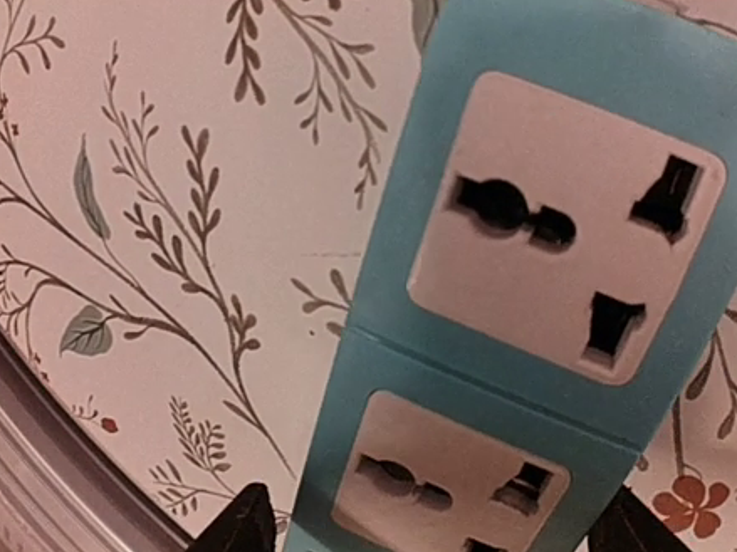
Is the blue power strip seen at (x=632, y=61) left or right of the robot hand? right
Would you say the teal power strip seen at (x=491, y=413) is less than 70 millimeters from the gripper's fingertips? Yes.
